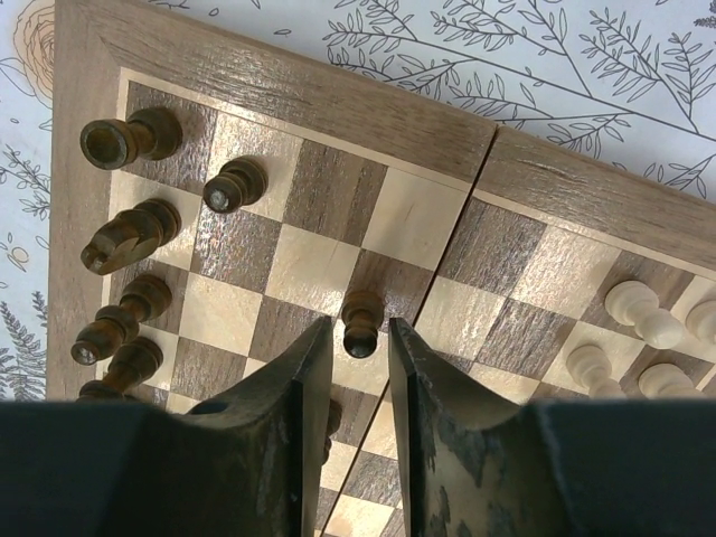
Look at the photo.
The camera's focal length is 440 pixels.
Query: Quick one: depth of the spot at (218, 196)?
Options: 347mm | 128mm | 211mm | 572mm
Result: 128mm
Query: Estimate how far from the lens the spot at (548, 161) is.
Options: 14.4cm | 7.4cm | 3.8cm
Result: 14.4cm
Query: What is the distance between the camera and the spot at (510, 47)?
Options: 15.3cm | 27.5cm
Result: 15.3cm
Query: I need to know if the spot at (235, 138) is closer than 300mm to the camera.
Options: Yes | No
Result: Yes
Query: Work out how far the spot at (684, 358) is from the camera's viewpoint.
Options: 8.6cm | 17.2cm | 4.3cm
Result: 17.2cm
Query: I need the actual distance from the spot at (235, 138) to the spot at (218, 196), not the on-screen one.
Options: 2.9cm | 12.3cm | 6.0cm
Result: 2.9cm
